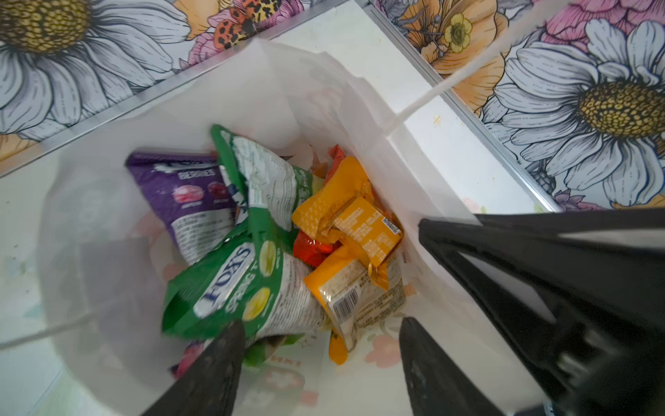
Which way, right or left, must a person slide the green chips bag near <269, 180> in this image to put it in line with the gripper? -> Right
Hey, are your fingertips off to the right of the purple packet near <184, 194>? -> Yes
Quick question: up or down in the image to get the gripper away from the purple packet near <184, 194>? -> Down
